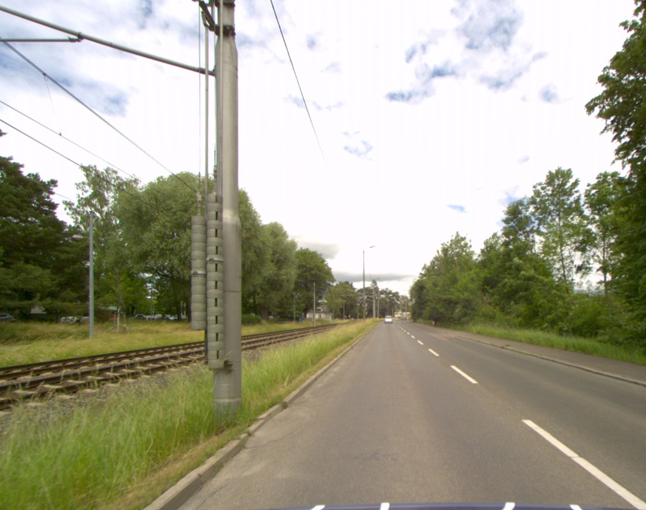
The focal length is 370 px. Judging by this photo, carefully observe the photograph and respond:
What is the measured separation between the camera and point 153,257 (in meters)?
40.2

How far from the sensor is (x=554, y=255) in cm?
2147

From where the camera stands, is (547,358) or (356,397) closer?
(356,397)

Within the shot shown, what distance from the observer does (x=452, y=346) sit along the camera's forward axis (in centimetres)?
1821

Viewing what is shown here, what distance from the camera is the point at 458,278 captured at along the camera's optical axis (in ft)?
131

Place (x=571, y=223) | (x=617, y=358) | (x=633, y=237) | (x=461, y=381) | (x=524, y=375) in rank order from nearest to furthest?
1. (x=461, y=381)
2. (x=524, y=375)
3. (x=617, y=358)
4. (x=633, y=237)
5. (x=571, y=223)

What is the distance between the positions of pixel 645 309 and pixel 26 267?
1538 inches

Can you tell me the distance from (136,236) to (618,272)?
39.5m

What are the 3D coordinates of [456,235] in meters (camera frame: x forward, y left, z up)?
(46.72, -17.56, 2.59)

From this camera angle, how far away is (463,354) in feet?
47.8

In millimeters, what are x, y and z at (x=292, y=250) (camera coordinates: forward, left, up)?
(67873, 4622, 406)

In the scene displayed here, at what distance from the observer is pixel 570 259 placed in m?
22.6

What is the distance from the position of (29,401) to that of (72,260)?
104 ft

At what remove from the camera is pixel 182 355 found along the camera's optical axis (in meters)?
17.6

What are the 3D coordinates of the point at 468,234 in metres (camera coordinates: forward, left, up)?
(46.15, -18.94, 2.70)

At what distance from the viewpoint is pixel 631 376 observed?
7.94m

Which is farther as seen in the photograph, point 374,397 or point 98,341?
point 98,341

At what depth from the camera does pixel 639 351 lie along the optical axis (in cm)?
1050

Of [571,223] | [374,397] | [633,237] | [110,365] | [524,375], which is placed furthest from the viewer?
[571,223]

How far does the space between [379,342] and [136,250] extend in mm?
27359

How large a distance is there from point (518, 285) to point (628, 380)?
12.8 meters

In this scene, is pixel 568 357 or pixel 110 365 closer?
pixel 568 357

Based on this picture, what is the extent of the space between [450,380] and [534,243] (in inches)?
808
